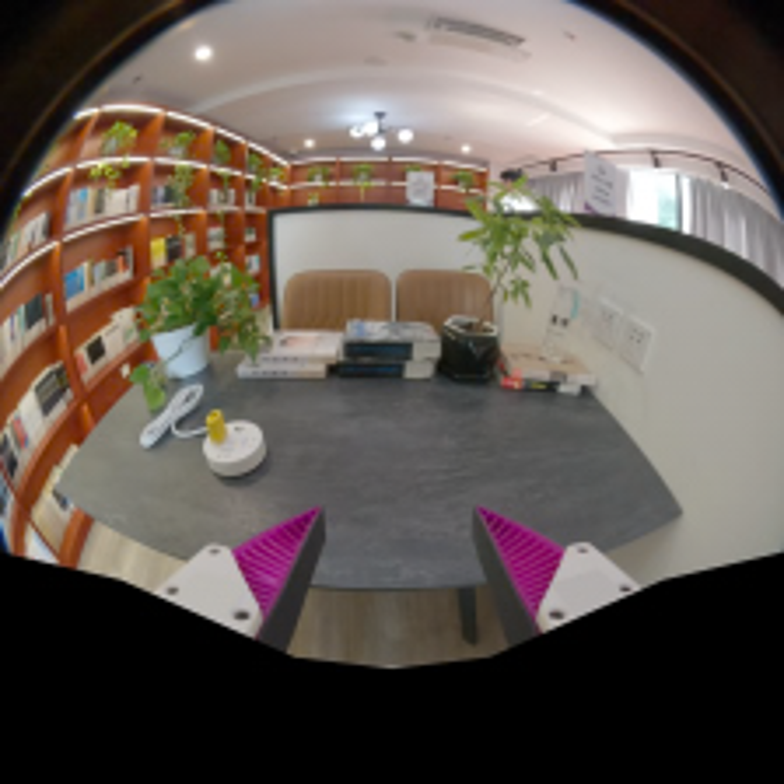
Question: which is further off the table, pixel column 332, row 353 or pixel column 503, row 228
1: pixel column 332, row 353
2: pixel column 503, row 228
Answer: 2

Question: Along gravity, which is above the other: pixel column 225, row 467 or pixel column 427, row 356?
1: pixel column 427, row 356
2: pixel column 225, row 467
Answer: 1

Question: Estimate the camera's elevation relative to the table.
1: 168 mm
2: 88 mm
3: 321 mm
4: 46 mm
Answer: 3

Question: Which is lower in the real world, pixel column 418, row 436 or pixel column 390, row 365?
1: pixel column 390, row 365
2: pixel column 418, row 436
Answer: 2

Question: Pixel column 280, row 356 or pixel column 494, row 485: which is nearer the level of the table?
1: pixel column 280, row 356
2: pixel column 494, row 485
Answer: 2

